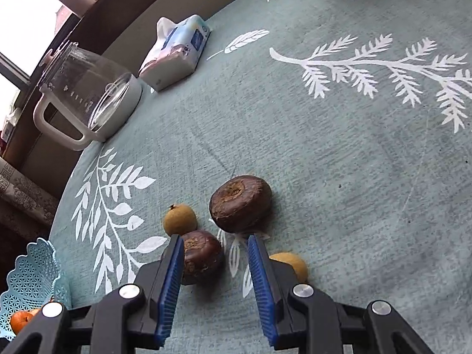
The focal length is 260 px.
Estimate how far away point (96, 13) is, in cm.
53.7
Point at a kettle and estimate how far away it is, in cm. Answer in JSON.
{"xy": [96, 94], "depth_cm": 45.5}
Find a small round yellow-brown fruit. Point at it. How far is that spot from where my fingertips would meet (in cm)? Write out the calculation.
Where the fingertips would meet: pixel (218, 247), depth ≈ 12.9 cm
Small round yellow-brown fruit: pixel (179, 221), depth ≈ 19.4 cm
Ahead = object depth − fingertip depth = 19.4 − 12.9 = 6.5 cm
Right of the fingertips ≈ -2.9 cm
Down from the fingertips ≈ -0.1 cm
Straight-line distance = √(ahead² + right² + down²) = √(6.5² + (-2.9)² + (-0.1)²) = 7.1 cm
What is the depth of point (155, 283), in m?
0.086
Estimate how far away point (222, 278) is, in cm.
16.5
